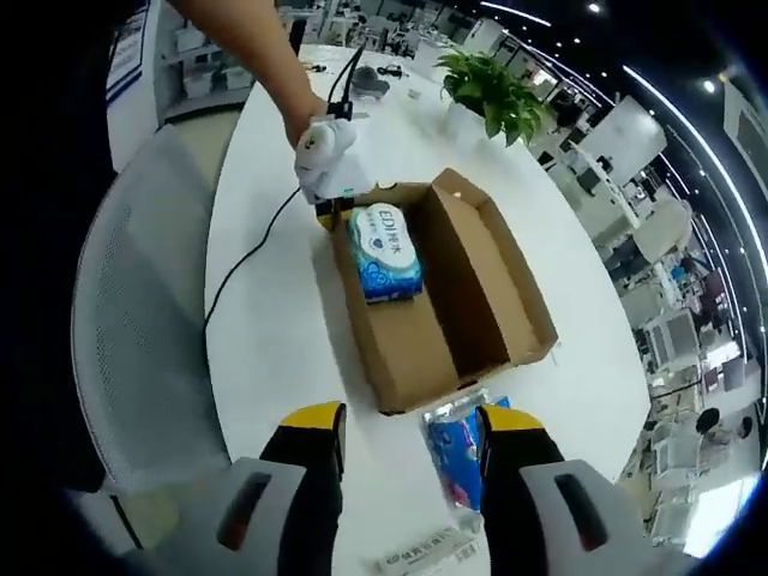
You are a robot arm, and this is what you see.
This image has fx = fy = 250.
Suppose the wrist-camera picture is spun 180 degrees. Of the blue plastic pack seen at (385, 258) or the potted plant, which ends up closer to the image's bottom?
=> the potted plant
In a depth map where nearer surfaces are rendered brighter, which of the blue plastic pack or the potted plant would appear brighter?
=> the blue plastic pack
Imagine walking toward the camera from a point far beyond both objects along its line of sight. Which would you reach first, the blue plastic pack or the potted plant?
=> the potted plant
